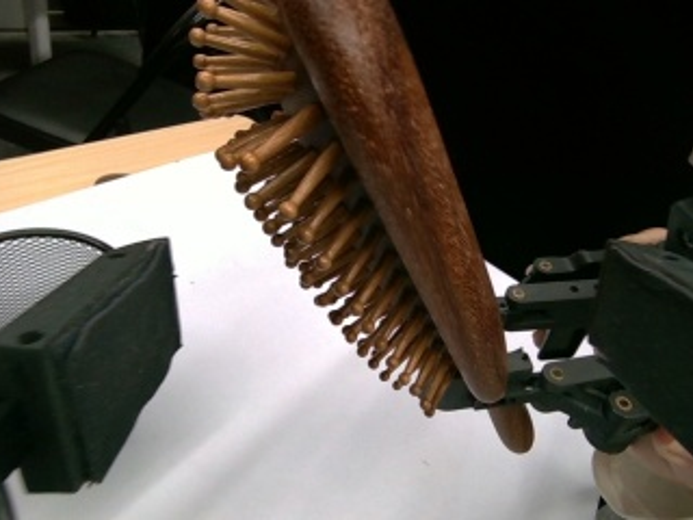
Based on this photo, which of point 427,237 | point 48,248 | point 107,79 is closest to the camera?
point 427,237

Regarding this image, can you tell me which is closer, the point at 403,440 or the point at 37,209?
the point at 403,440

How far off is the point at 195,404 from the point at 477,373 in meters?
0.248

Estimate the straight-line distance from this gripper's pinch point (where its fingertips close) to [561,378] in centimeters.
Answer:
9.3

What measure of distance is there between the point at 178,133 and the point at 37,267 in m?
0.375

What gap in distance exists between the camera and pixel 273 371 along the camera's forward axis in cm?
35.5

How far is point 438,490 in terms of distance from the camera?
1.060 feet

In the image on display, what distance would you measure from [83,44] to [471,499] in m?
2.330

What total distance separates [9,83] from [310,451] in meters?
1.008

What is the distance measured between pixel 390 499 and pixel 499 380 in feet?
0.727

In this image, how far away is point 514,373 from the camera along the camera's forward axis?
0.545 feet

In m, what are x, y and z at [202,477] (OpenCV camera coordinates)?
(-0.087, 0.131, 0.283)

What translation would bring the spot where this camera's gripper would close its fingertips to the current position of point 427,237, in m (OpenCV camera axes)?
(0.004, -0.006, -0.021)

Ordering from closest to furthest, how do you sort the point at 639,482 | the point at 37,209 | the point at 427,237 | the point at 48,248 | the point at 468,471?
the point at 427,237 < the point at 639,482 < the point at 48,248 < the point at 468,471 < the point at 37,209

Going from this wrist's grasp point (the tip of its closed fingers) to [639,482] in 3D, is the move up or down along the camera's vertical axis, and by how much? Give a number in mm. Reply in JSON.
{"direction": "down", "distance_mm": 108}

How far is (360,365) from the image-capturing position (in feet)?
1.263

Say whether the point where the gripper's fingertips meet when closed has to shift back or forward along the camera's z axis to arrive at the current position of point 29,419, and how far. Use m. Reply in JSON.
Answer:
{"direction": "back", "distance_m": 0.049}

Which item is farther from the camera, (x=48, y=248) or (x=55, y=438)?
(x=48, y=248)

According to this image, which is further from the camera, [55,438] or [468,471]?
[468,471]

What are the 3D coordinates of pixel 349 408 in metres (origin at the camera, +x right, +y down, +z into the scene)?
(0.003, 0.111, 0.350)

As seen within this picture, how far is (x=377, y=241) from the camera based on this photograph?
0.101 m

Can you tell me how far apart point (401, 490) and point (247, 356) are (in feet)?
0.477

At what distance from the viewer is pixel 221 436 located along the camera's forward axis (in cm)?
30.6

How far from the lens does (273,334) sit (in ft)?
1.246

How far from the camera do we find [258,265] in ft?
1.422

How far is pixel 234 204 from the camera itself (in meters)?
0.490

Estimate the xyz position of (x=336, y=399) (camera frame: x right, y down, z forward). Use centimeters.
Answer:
(-0.7, 10.5, 35.3)
